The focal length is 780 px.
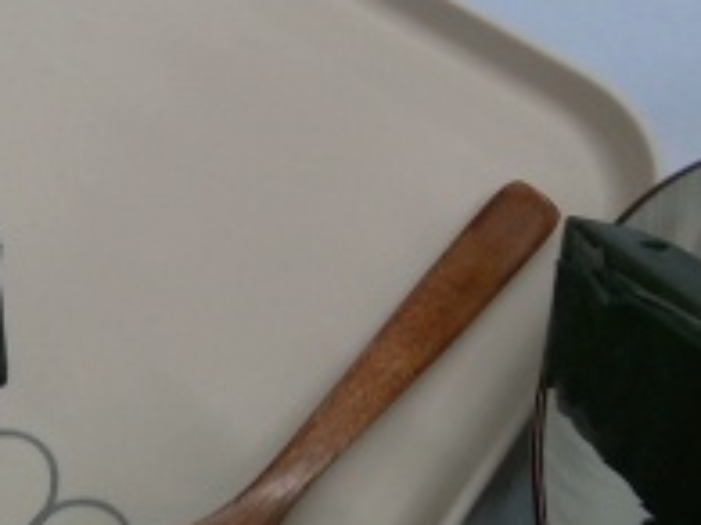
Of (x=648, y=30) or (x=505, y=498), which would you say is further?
(x=648, y=30)

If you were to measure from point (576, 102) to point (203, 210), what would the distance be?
104 millimetres

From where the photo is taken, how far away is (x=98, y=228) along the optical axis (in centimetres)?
18.5

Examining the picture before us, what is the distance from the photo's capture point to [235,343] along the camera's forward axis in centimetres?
17.6

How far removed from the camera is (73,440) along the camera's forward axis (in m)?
0.160

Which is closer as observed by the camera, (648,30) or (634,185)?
(634,185)

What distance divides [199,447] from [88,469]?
24mm

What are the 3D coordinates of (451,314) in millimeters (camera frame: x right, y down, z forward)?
(22, 12, 184)

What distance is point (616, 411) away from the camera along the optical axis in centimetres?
9.5

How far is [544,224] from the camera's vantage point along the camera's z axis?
0.200m

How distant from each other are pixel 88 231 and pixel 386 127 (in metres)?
0.084

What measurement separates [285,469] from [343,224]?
6.3 centimetres

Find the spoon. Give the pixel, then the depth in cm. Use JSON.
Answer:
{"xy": [314, 440], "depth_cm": 16.6}

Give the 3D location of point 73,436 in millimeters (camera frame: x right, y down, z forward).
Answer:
(-59, 37, 160)

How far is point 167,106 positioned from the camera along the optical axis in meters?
0.206

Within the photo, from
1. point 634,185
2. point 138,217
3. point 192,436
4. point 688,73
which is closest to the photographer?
point 192,436

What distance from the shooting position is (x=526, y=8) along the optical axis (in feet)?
0.815

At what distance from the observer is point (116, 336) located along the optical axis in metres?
0.172
